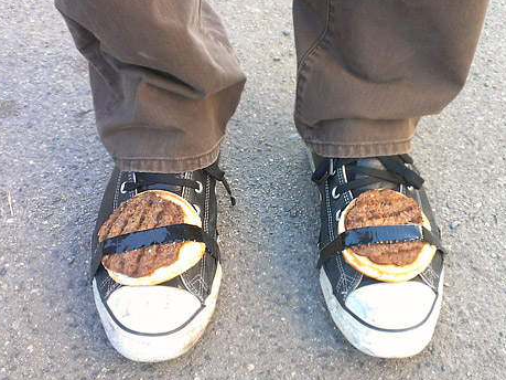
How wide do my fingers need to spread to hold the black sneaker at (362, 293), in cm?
11.5 cm.
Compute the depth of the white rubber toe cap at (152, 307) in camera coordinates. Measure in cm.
70.9 cm.
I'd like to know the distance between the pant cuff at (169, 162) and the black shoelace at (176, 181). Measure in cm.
2.8 cm.
